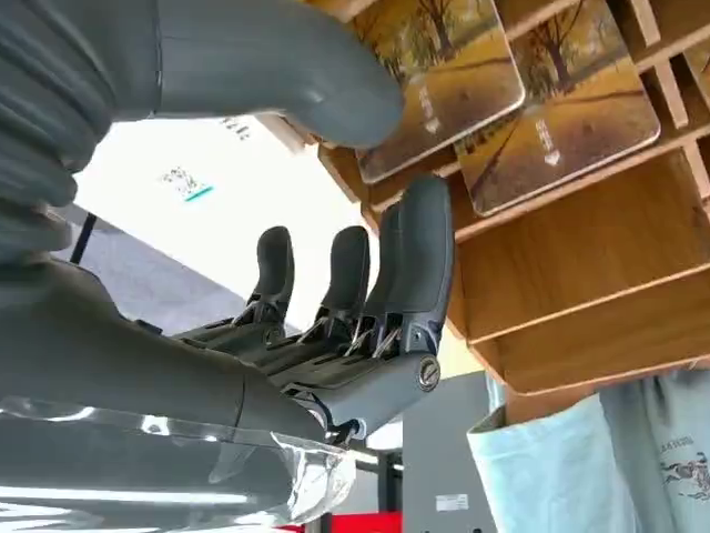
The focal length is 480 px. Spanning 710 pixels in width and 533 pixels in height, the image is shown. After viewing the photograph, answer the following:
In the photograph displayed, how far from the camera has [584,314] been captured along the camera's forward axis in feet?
0.67

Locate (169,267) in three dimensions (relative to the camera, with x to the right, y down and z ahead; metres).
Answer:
(-0.650, 0.003, 1.750)

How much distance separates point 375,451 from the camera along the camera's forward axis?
11.871 feet

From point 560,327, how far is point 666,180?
0.245 ft

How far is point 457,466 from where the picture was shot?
98.8 cm

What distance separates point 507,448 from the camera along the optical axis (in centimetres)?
36.6

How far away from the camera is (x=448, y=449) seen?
1.01m

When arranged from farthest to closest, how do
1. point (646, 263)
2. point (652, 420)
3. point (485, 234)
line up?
point (652, 420) > point (485, 234) > point (646, 263)

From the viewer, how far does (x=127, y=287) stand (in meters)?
1.87

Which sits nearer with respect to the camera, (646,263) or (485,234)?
(646,263)

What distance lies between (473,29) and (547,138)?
37 mm

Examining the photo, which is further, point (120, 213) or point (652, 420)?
point (652, 420)

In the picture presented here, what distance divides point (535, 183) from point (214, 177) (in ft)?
0.56

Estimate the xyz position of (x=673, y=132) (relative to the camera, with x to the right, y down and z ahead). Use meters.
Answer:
(0.092, -0.039, 0.131)

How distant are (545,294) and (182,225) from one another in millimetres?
217

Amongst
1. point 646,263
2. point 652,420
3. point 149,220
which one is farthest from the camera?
point 652,420

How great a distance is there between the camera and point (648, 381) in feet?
1.54

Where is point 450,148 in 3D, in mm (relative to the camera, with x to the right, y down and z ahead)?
(33, -40, 160)

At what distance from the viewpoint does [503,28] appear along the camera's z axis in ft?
0.43

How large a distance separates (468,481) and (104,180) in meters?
0.93

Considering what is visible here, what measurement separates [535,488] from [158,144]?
35.4 centimetres

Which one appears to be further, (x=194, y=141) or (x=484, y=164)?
(x=194, y=141)

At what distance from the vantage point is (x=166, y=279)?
5.954ft
